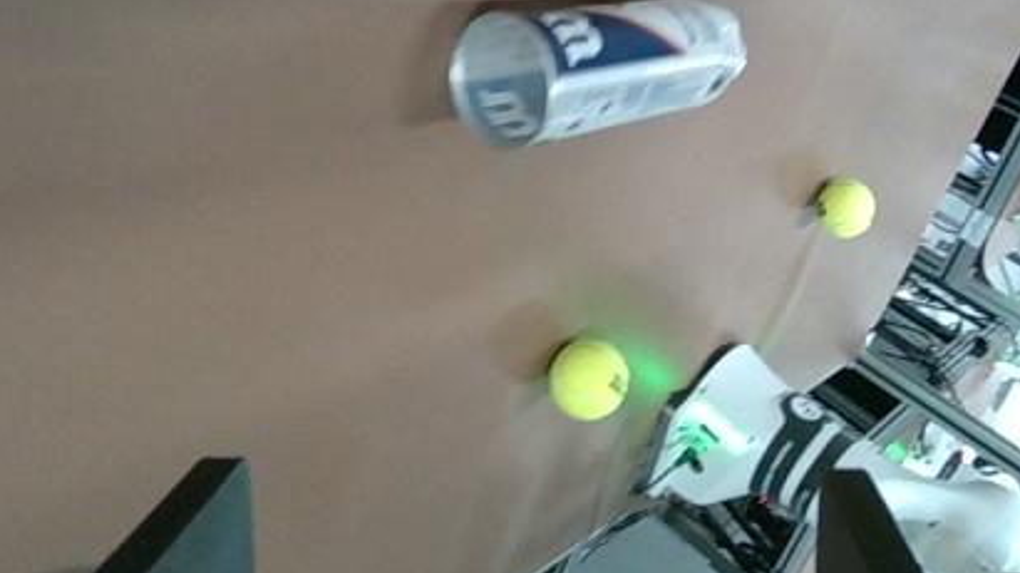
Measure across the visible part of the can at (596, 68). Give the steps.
True span ≈ 7.5 cm
Edges: (590, 5), (603, 131)
Span in the image = √((603 - 590)² + (131 - 5)²) = 127 px
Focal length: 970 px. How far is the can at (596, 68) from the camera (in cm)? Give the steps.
Depth = focal length · true span / span in the image = 970 · 7.5 / 127 = 57.3 cm
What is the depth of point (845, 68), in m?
1.01
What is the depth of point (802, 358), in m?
1.47
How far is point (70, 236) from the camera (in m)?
0.41
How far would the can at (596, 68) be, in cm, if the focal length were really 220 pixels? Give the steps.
Depth = focal length · true span / span in the image = 220 · 7.5 / 127 = 13.0 cm
